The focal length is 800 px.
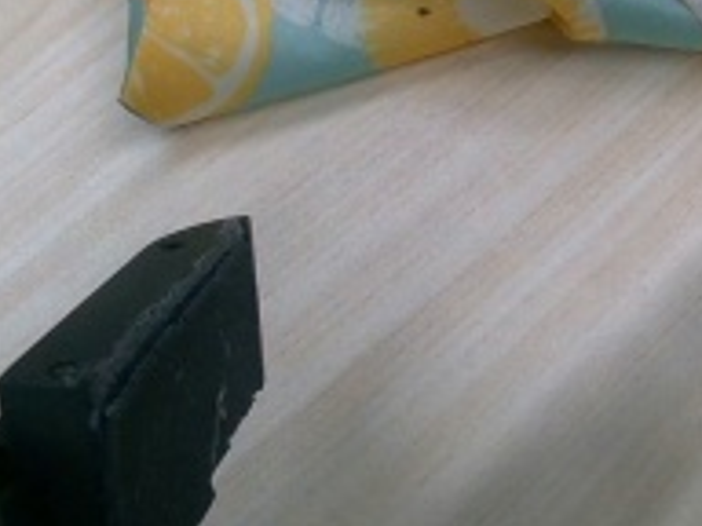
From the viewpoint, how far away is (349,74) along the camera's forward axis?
13.5 cm

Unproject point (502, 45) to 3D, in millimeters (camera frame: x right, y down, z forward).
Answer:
(28, -40, 140)

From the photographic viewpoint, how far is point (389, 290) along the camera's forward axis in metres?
0.131

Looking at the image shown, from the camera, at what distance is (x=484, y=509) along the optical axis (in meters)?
0.120

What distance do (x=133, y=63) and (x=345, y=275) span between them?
4.5 cm

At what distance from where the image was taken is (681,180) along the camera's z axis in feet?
0.425

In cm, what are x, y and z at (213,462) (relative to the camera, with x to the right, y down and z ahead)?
(-1.4, 2.1, 8.8)

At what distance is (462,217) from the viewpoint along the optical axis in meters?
0.132

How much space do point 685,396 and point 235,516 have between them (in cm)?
7.1

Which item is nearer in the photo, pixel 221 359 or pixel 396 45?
pixel 221 359

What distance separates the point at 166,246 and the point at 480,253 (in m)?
0.056

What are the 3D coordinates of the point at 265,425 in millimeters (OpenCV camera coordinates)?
(-12, 25, 127)

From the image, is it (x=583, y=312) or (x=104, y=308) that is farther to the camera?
(x=583, y=312)

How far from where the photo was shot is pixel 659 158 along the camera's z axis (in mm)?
131

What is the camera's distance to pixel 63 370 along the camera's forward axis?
0.229ft

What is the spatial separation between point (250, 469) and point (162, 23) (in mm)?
68

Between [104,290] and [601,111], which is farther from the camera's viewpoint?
[601,111]

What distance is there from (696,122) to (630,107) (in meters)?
0.012

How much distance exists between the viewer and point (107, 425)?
0.068 meters

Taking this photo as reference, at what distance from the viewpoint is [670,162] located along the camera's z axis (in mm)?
131
